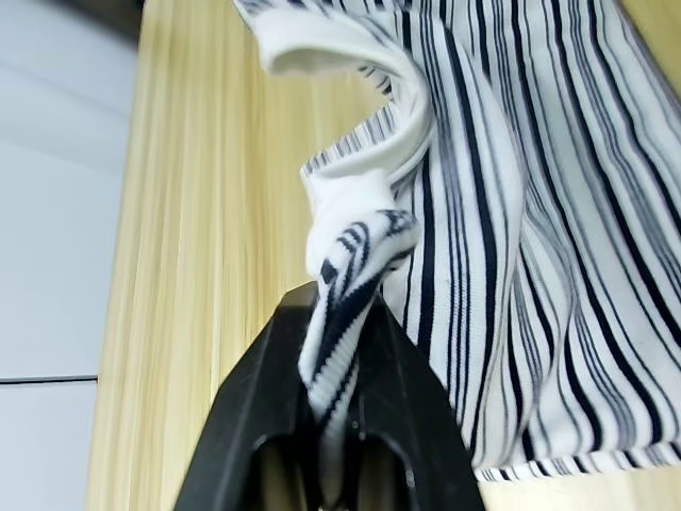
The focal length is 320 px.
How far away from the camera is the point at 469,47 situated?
0.228 metres

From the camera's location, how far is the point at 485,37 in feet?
0.740

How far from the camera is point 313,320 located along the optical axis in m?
0.059

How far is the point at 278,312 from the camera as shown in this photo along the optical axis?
0.068m

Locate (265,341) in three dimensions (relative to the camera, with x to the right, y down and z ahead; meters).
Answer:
(-0.015, 0.013, 0.062)

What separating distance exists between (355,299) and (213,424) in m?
0.032

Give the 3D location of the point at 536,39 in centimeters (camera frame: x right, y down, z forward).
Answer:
(12.6, -15.3, 21.0)

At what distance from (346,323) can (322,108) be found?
33.2cm

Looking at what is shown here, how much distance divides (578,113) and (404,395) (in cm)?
22.0

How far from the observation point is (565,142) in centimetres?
19.0

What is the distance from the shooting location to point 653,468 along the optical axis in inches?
5.49

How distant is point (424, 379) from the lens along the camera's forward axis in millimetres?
56

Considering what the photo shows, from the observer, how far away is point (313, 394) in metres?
0.055

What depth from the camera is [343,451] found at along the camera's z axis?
55 mm

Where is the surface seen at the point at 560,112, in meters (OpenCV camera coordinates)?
(0.131, -0.098, 0.196)
